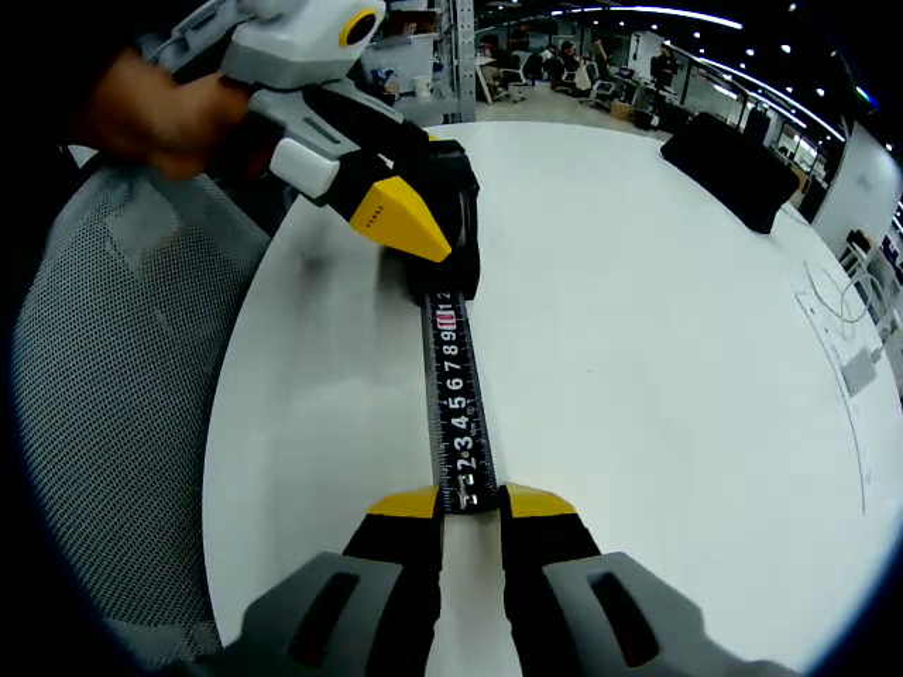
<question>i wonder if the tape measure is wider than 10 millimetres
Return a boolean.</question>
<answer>true</answer>
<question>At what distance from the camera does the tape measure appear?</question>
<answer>120 millimetres</answer>
